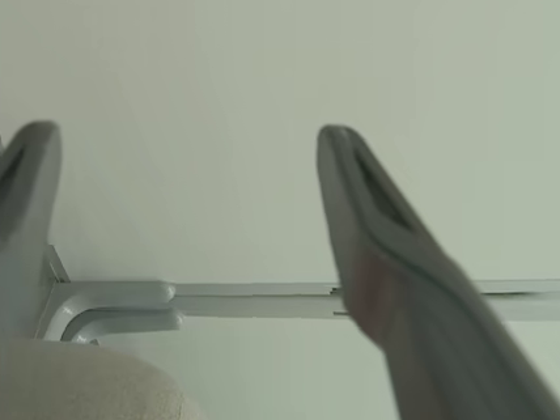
> How much greater is the camera distance to the spot at pixel (x=183, y=147) than to the spot at pixel (x=395, y=261), in cm?
About 66.1 centimetres
> What is the direct line distance between the spot at pixel (x=183, y=147) and the spot at pixel (x=510, y=64), in cm?
About 35.5 centimetres
> please estimate depth for the spot at pixel (x=438, y=216)
In cm, please.
About 80.7 centimetres
> What's the 3D distance the spot at pixel (x=550, y=313) to the spot at pixel (x=514, y=289), in cm?
About 6.2 centimetres
> Tell me which of the spot at pixel (x=514, y=289) and the spot at pixel (x=510, y=64) sits nearer to the lens.
The spot at pixel (x=510, y=64)
> What is the distance between the camera and the spot at pixel (x=144, y=302), in cm?
About 93.9 centimetres
